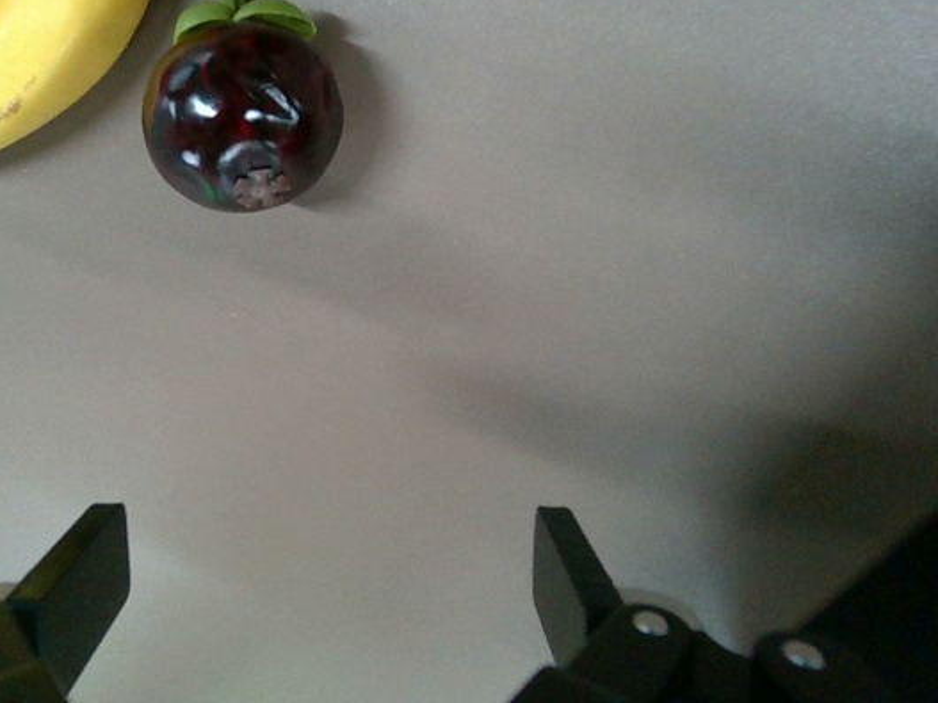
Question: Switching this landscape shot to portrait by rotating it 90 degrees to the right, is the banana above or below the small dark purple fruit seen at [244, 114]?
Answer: Above

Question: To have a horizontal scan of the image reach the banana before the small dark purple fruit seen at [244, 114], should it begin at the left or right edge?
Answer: Left

